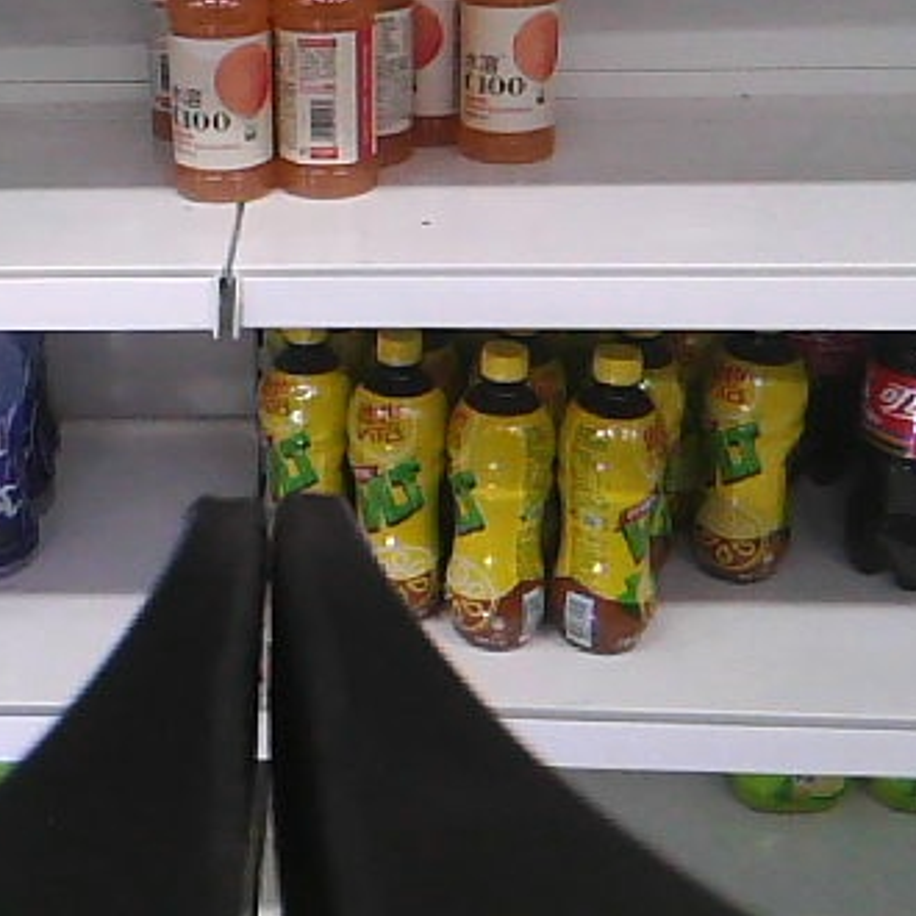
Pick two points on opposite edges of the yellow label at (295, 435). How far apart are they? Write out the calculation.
Real span ≈ 5.7 cm
Edge pixels: (262, 435), (345, 435)
Apparent span = 345 - 262 = 83 px
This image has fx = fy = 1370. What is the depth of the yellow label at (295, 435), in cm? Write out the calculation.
Depth = focal length * real span / apparent span = 1370 * 5.7 / 83 = 94.1 cm
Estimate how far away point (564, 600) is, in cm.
89.2
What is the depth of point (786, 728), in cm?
83.3
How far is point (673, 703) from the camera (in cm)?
85.2
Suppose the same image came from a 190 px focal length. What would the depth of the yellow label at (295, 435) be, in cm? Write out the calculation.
Depth = focal length * real span / apparent span = 190 * 5.7 / 83 = 13.0 cm
